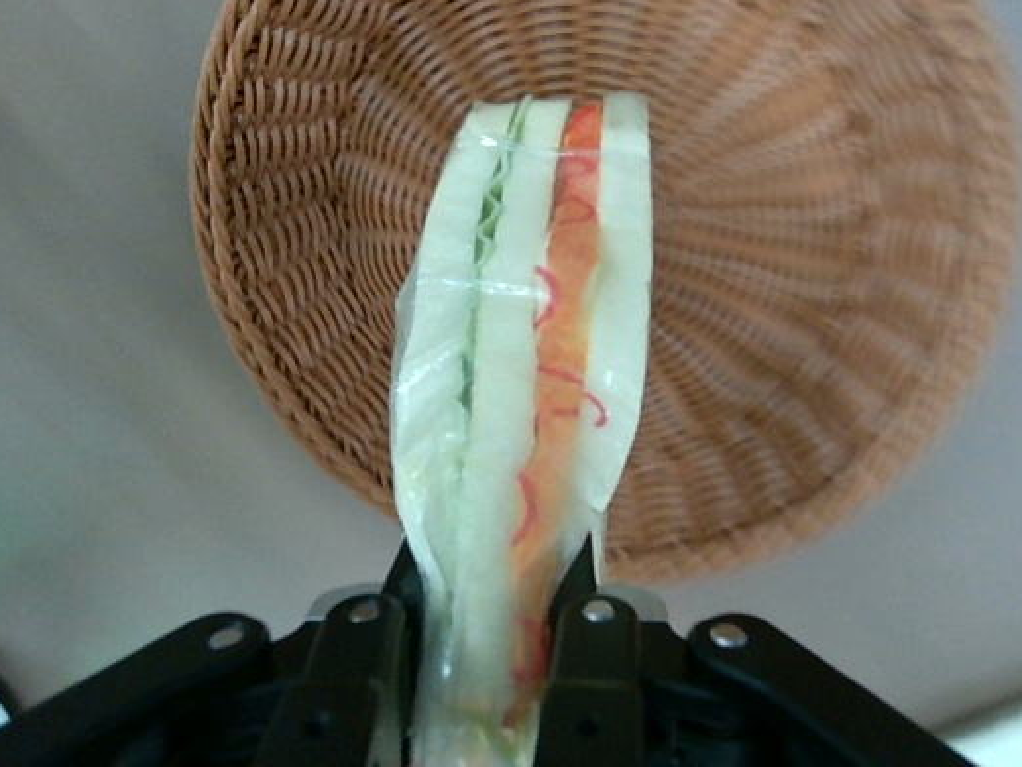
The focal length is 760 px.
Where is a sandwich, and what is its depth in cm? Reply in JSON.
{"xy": [517, 412], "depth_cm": 14.0}
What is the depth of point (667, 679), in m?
0.107
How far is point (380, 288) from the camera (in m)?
0.330
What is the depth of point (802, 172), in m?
0.292
